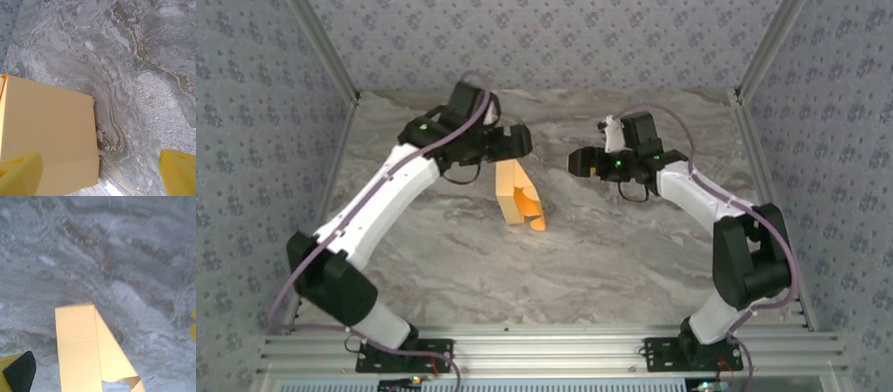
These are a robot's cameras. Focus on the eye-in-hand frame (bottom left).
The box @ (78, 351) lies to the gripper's left.
